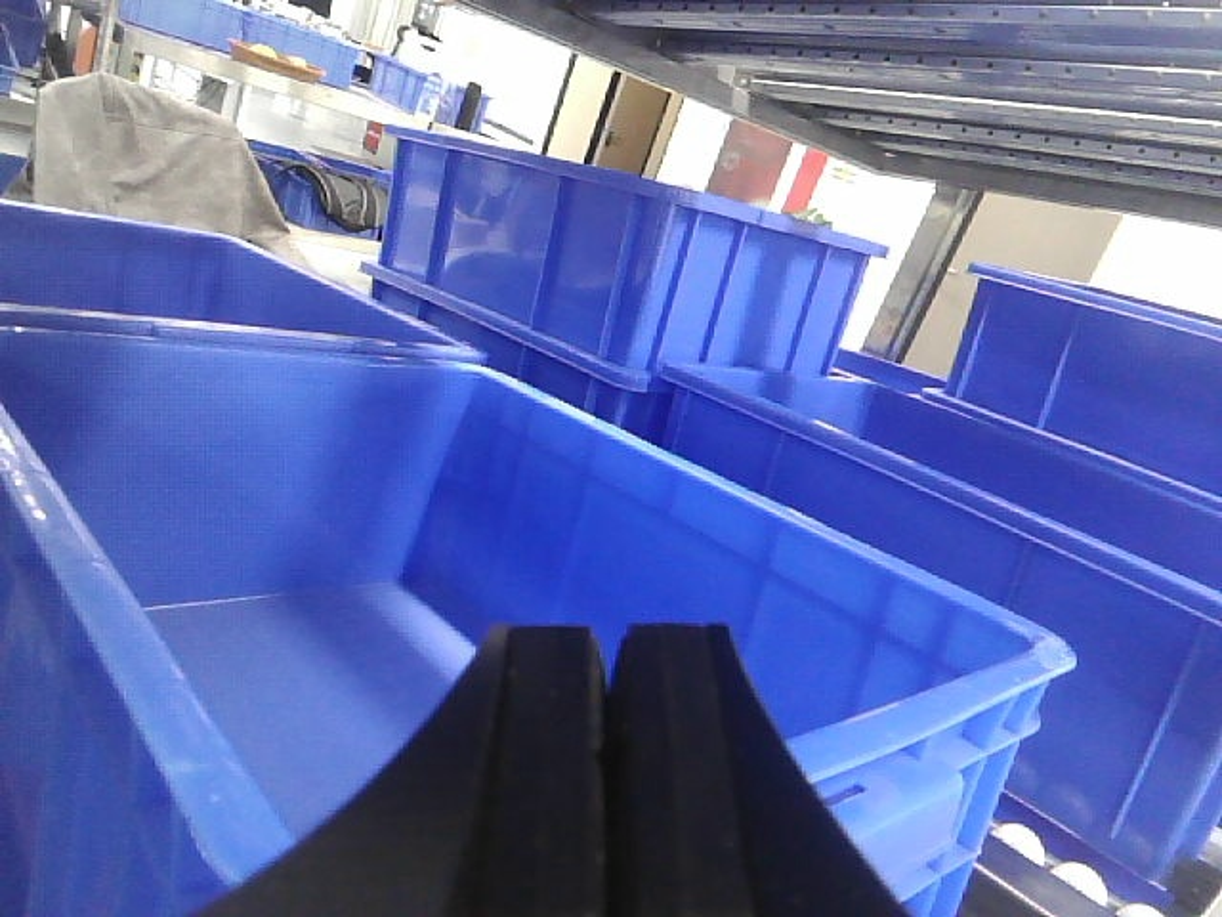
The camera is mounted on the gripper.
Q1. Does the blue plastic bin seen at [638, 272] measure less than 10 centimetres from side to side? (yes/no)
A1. No

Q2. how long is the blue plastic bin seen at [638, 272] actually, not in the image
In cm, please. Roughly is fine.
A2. 48 centimetres

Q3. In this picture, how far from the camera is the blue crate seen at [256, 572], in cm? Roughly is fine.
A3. 57 centimetres

